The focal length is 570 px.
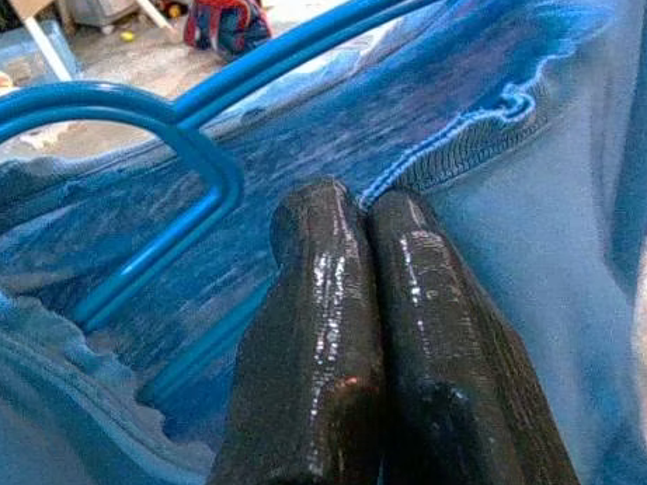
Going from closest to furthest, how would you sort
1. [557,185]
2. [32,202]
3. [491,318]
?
[491,318]
[557,185]
[32,202]

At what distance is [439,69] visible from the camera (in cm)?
16.0

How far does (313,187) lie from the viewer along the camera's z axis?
90mm

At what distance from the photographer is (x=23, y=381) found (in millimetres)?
143

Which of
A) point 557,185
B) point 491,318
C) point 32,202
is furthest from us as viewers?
point 32,202

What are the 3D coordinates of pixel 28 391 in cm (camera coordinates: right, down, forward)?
(-7.5, 3.8, 14.4)

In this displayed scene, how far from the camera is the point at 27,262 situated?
0.143 meters

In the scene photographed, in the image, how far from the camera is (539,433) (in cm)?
5.8

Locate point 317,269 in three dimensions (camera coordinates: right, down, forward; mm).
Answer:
(-1, 3, 67)

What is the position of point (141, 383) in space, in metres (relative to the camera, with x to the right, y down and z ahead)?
(-0.051, 0.039, 0.158)

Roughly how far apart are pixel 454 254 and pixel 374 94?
0.099m

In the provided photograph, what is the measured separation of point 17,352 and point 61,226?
3.3cm

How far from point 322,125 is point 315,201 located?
0.080 meters

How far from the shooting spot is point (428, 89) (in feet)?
0.522

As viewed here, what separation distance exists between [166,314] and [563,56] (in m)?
0.122

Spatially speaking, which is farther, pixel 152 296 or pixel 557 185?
pixel 152 296

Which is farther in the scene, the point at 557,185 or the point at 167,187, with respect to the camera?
the point at 167,187

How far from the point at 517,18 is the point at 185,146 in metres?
0.099

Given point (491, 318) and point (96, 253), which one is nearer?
point (491, 318)

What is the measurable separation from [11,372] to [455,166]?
0.386 ft

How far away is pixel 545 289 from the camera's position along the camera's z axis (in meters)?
0.121

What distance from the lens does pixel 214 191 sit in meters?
0.154

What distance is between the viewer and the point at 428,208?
0.284 feet
